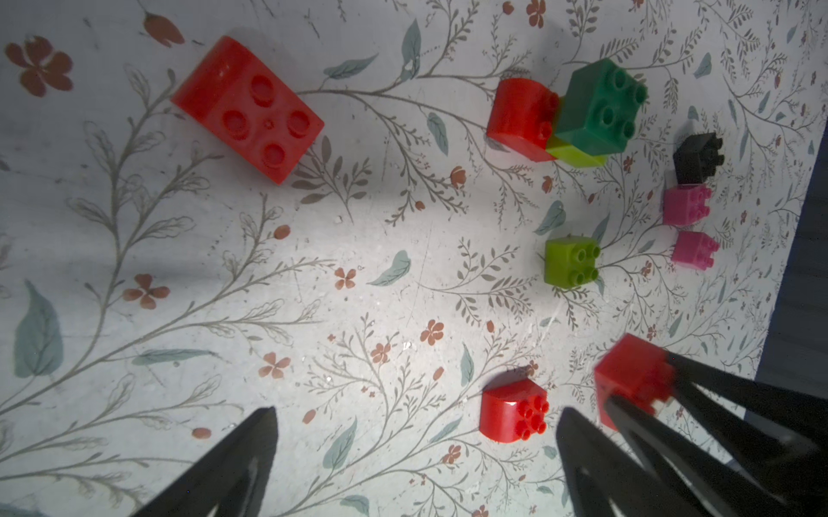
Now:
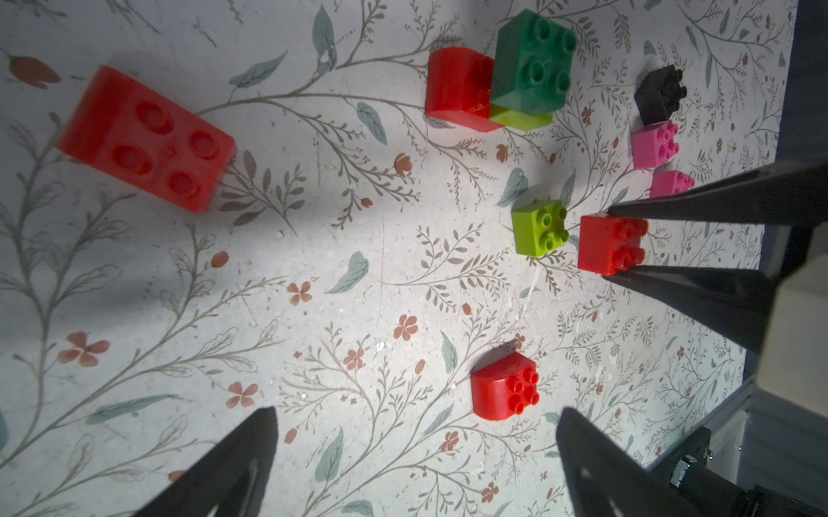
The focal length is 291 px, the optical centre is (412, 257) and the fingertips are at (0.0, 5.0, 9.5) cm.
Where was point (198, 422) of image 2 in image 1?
[230, 384]
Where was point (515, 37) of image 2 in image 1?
[590, 80]
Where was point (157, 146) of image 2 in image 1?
[259, 117]
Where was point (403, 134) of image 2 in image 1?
[463, 149]
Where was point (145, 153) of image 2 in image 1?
[249, 121]
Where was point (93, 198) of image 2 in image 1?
[186, 153]
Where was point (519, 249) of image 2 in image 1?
[547, 278]
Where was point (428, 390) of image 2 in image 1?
[442, 398]
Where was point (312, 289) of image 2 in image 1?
[356, 277]
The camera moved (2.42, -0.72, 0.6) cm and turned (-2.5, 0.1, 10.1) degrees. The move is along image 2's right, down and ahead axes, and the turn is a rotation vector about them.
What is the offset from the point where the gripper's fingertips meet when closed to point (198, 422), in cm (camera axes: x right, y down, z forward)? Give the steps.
In image 1: (230, 384)
Lens distortion: small
With the camera's turn undone = (230, 384) rotated by (2.5, -0.1, -10.1) degrees = (256, 399)
Disparity in x = 256 - 198 = 58 px
Pixels from centre = 256 - 412 = -156 px
Depth = (focal length * move right - pixels from centre * move ahead) / disparity = (291 * 2.42 - (-156) * 0.6) / 58 = (704.22 - (-93.6)) / 58 = 797.82 / 58 = 13.8 cm
Right of the camera ≈ -10.2 cm
Down from the camera ≈ 7.4 cm
From the fingertips = (right, down, depth) - fingertips = (-10.2, 7.4, 13.8) - (0.0, 5.0, 9.5) = (-10.2, 2.4, 4.3) cm
Would the fingertips close on that exact spot? no
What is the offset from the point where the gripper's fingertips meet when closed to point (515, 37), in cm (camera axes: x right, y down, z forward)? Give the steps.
In image 1: (590, 80)
Lens distortion: small
With the camera's turn undone = (590, 80) rotated by (2.5, -0.1, -10.1) degrees = (559, 33)
Disparity in x = 559 - 515 = 44 px
Pixels from centre = 559 - 412 = 147 px
Depth = (focal length * move right - pixels from centre * move ahead) / disparity = (291 * 2.42 - 147 * 0.6) / 44 = (704.22 - 88.2) / 44 = 616.02 / 44 = 14.0 cm
Right of the camera ≈ 4.9 cm
Down from the camera ≈ -10.0 cm
From the fingertips = (right, down, depth) - fingertips = (4.9, -10.0, 14.0) - (0.0, 5.0, 9.5) = (4.9, -15.0, 4.5) cm
Would the fingertips close on that exact spot? no
